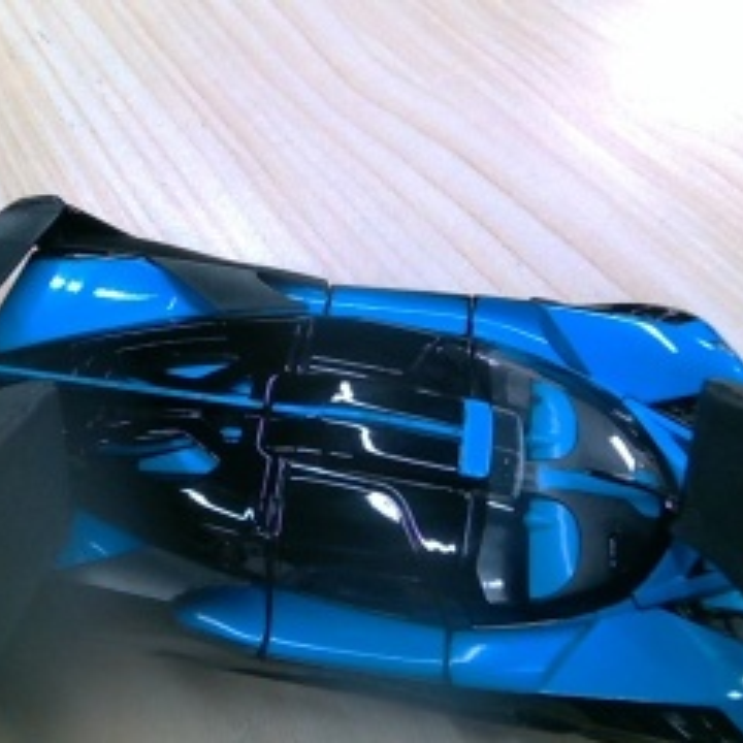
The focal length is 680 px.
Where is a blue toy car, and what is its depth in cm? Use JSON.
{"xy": [400, 453], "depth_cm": 9.1}
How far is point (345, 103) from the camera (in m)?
0.176
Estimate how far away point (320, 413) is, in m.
0.094
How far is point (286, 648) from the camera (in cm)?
9.1
